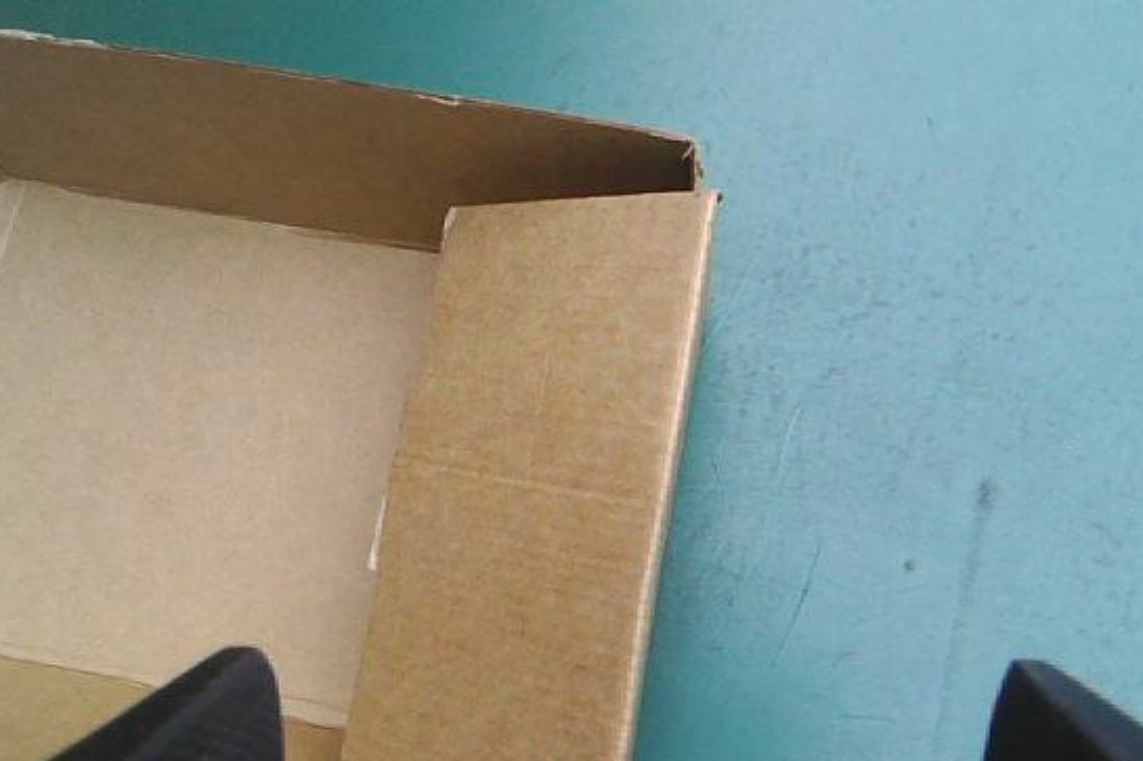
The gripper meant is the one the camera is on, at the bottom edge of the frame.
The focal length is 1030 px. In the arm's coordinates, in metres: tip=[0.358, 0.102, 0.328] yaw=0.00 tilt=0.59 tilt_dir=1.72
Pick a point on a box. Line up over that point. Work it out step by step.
Box: at (326, 365)
Going straight down, the gripper lands at: (688, 701)
Gap right in the image ≈ -0.138 m
Gap up in the image ≈ 0.120 m
Image right, in the arm's axes = (cos(yaw), sin(yaw)) = (cos(0.00), sin(0.00)) = (1.000, 0.000)
Image up, in the arm's axes = (-sin(yaw), cos(yaw)) = (0.000, 1.000)
Move = gap right · image right + gap up · image up = -0.138 · (1.000, 0.000) + 0.120 · (0.000, 1.000) = (-0.138, 0.120) m
Target = tip + move = (0.358, 0.102) + (-0.138, 0.120) = (0.220, 0.222) m
Length of the move = √((-0.138)² + 0.120²) = 0.183 m
Lined up already (within 0.02 m)? 0.183 ≥ 0.02, so no
